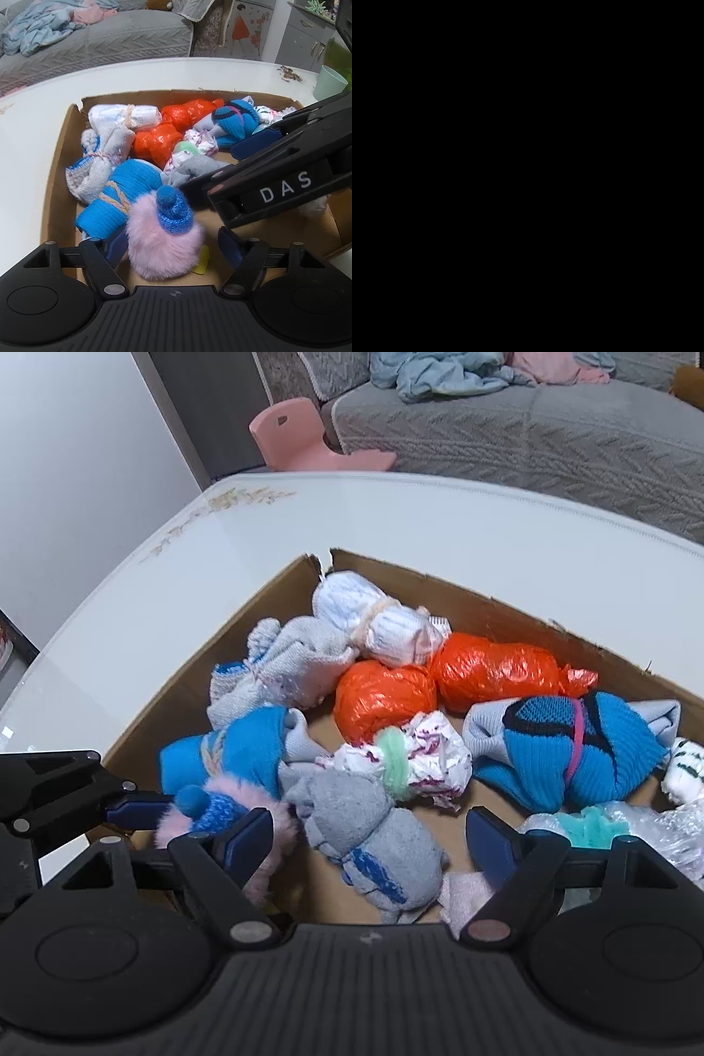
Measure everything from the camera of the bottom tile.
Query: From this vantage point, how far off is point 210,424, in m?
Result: 1.712
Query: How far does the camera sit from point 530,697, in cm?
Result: 16.2
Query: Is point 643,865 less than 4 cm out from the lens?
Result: no
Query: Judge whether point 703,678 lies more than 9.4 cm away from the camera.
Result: yes
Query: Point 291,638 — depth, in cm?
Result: 20.9
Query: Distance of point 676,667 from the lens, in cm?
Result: 19.2
